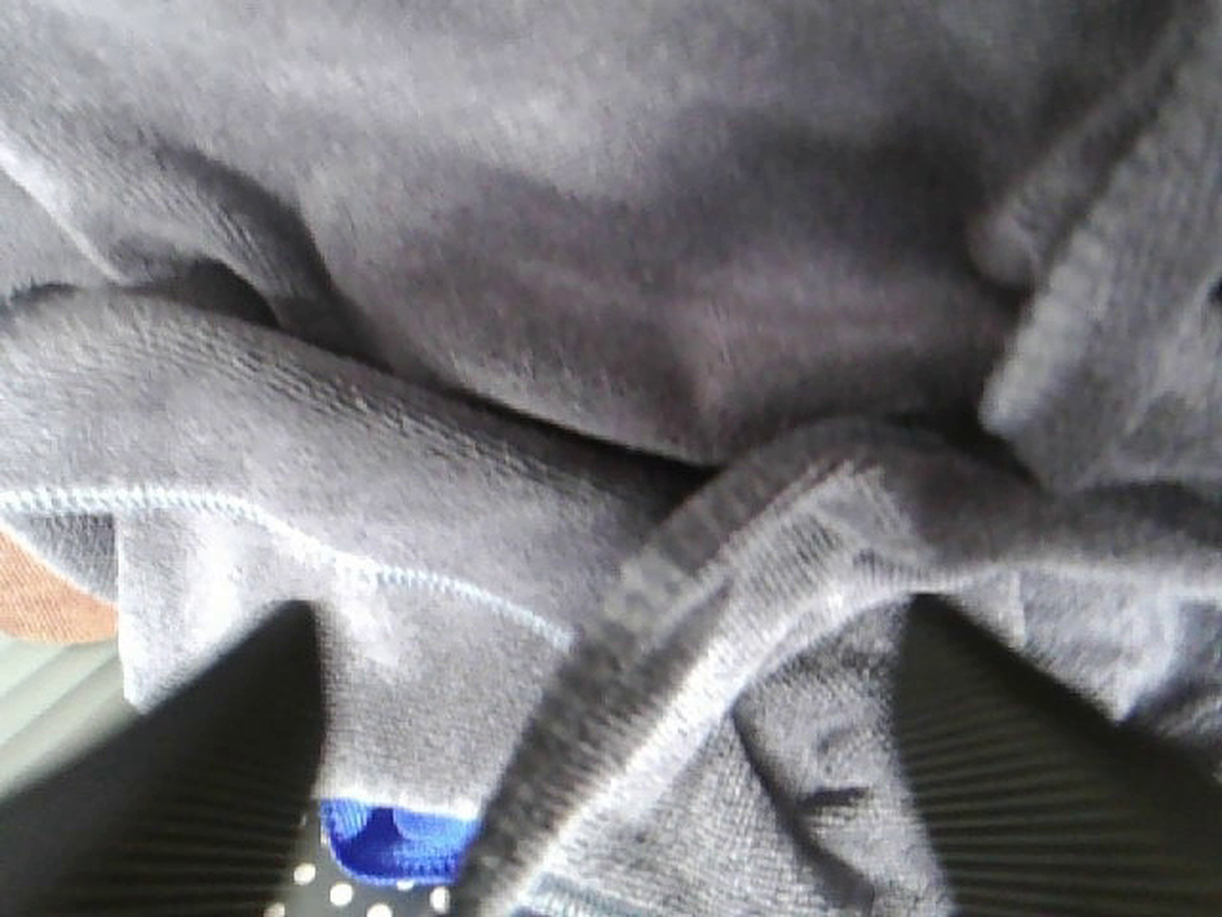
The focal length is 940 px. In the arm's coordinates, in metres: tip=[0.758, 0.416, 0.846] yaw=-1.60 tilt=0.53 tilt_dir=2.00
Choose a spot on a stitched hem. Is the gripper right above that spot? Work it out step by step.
Stitched hem: pixel (707, 595)
Spot straight below the gripper: (723, 489)
Error right in the image ~ 0.012 m
Error up in the image ~ 0.015 m (as if seen from straight overhead; perspective puts the point's pixel below the landing spot)
Image right, in the arm's axes = (cos(yaw), sin(yaw)) = (cos(-1.60), sin(-1.60)) = (-0.029, -1.000)
Image up, in the arm's axes = (-sin(yaw), cos(yaw)) = (1.000, -0.029)
Move = error right * image right + error up * image up = 0.012 * (-0.029, -1.000) + 0.015 * (1.000, -0.029) = (0.015, -0.012) m
Target = tip + move = (0.758, 0.416) + (0.015, -0.012) = (0.773, 0.404) m
Length of the move = sqrt(0.015**2 + (-0.012)**2) = 0.019 m
Lined up (within 0.02 m)? 0.019 < 0.02, so yes
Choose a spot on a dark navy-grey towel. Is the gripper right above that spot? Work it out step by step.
Dark navy-grey towel: pixel (631, 287)
Spot straight below the gripper: (723, 489)
Error right in the image ~ -0.020 m
Error up in the image ~ 0.028 m
Image right, in the arm's axes = (cos(yaw), sin(yaw)) = (cos(-1.60), sin(-1.60)) = (-0.029, -1.000)
Image up, in the arm's axes = (-sin(yaw), cos(yaw)) = (1.000, -0.029)
Move = error right * image right + error up * image up = -0.020 * (-0.029, -1.000) + 0.028 * (1.000, -0.029) = (0.029, 0.019) m
Target = tip + move = (0.758, 0.416) + (0.029, 0.019) = (0.787, 0.435) m
Length of the move = sqrt(0.029**2 + 0.019**2) = 0.035 m
Lined up (within 0.02 m)? 0.035 >= 0.02, so no
